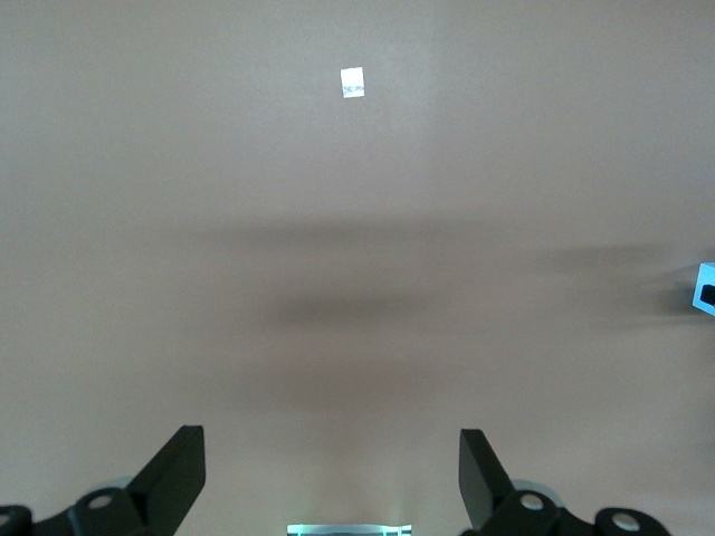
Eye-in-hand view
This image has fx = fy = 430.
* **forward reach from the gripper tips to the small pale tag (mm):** 338
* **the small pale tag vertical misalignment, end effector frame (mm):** 246 up
